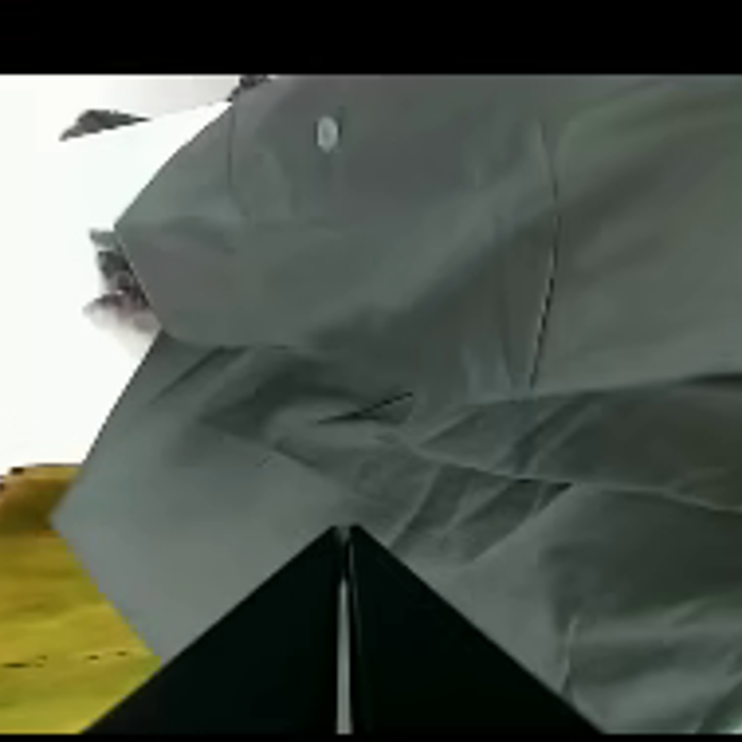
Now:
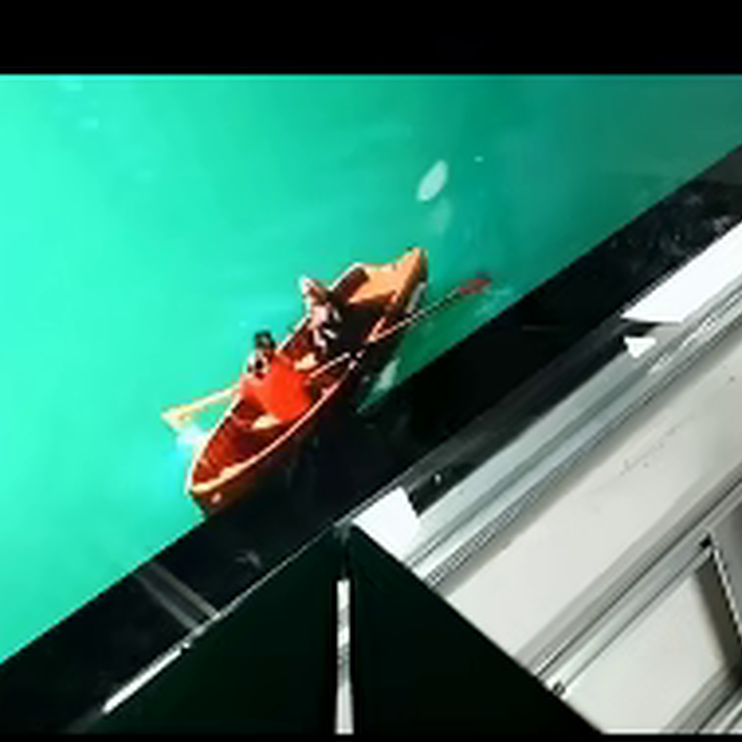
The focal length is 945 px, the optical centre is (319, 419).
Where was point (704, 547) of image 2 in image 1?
out of view
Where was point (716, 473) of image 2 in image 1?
out of view
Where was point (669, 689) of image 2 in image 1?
out of view
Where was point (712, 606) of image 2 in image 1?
out of view
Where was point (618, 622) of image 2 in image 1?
out of view
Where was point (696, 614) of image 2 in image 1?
out of view
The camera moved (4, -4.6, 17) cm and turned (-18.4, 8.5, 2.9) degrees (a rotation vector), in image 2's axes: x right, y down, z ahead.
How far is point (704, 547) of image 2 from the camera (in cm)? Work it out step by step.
In image 1: out of view, so can't triangulate
Depth by eye ~ 58.4 cm
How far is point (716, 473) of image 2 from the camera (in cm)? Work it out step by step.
In image 1: out of view, so can't triangulate
Depth by eye ~ 59.9 cm
